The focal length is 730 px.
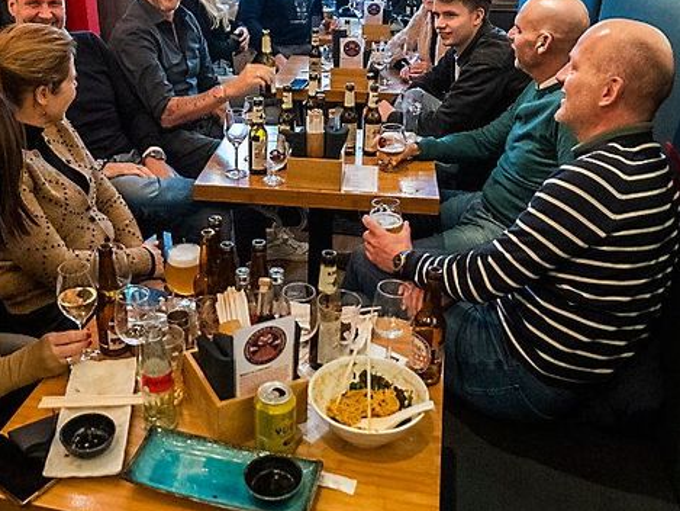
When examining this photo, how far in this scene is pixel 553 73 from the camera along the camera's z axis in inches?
107

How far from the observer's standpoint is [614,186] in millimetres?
1831

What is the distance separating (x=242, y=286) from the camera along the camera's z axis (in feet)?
5.89

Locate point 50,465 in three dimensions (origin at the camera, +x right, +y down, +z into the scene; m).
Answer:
(-0.54, 0.39, 1.32)

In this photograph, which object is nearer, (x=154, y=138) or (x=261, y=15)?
(x=154, y=138)

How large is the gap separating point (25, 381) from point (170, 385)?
38cm

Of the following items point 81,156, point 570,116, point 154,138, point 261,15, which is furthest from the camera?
point 261,15

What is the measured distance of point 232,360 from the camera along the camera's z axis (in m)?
1.36

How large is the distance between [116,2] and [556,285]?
467 cm

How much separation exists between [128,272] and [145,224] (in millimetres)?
1035

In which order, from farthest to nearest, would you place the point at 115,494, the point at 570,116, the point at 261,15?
the point at 261,15 → the point at 570,116 → the point at 115,494

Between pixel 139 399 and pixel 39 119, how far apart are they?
3.52 feet

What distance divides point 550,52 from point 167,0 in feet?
5.66

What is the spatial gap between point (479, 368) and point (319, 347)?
568mm

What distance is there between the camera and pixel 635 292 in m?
1.89

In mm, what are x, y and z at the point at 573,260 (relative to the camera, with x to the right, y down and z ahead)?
(546, 6, 1861)

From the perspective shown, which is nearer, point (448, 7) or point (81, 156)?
point (81, 156)

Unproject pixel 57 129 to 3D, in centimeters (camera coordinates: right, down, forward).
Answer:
(-95, -42, 230)

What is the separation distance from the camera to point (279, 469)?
1.31 meters

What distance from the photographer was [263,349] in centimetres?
135

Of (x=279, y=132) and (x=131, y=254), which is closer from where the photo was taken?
(x=131, y=254)

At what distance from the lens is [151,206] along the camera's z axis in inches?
113

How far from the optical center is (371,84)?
11.9 ft
